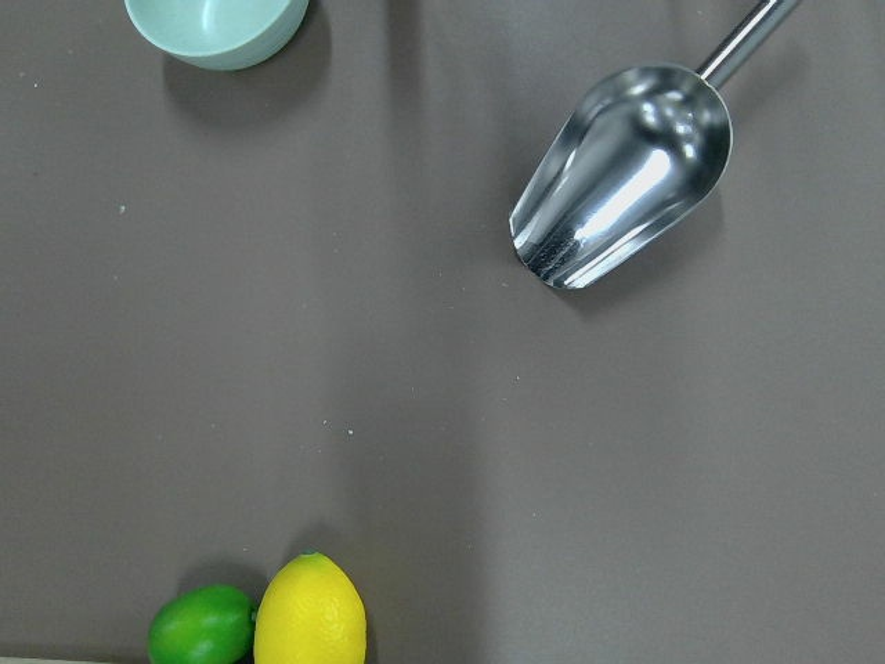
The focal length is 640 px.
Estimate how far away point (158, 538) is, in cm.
44.8
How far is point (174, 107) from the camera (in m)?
0.493
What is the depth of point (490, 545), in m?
0.412
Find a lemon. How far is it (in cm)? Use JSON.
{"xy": [311, 614], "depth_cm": 36.9}
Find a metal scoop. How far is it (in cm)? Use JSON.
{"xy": [640, 152], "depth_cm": 40.6}
